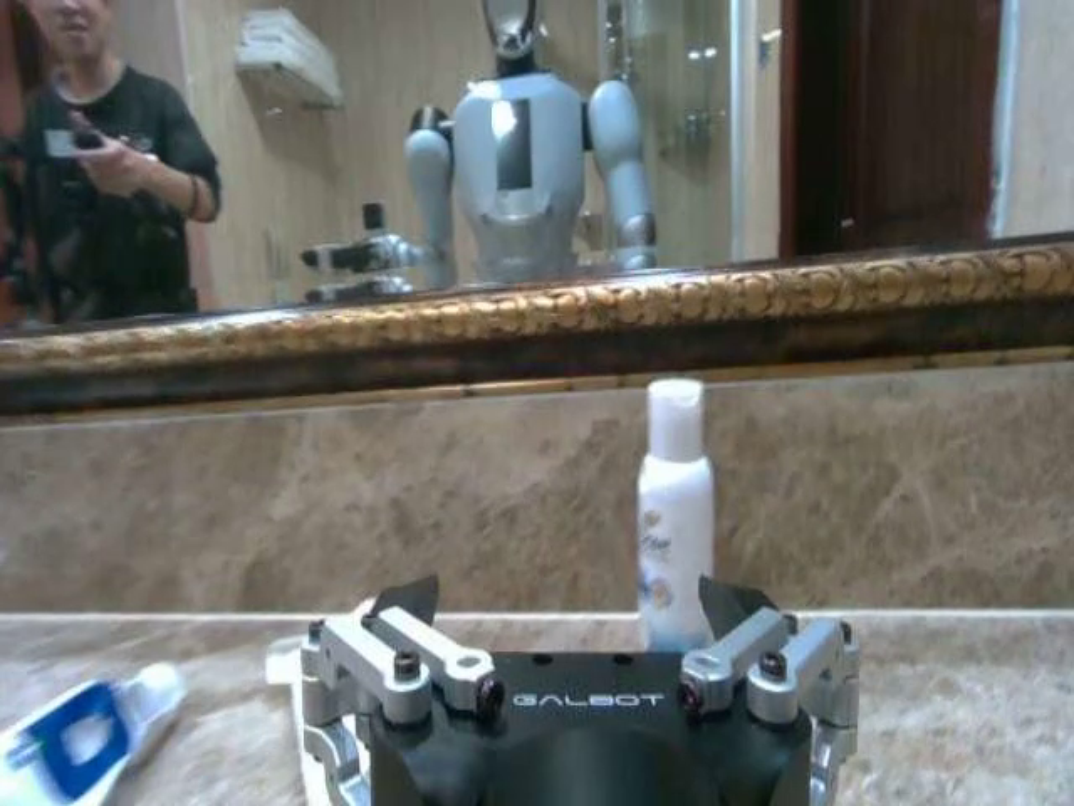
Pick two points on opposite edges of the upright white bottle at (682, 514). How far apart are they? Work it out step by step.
Physical size ≈ 3.9 cm
Endpoints: (636, 514), (714, 514)
Apparent size = 714 − 636 = 78 px
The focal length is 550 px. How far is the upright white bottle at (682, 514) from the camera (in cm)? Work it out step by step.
Distance from the camera = focal length × physical size ÷ apparent size = 550 × 3.9 ÷ 78 = 27.5 cm
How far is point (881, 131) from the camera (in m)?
1.072
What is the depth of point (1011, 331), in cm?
32.7
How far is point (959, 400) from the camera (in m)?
0.335
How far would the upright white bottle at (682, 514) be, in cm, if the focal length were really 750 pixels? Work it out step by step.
Distance from the camera = focal length × physical size ÷ apparent size = 750 × 3.9 ÷ 78 = 37.5 cm
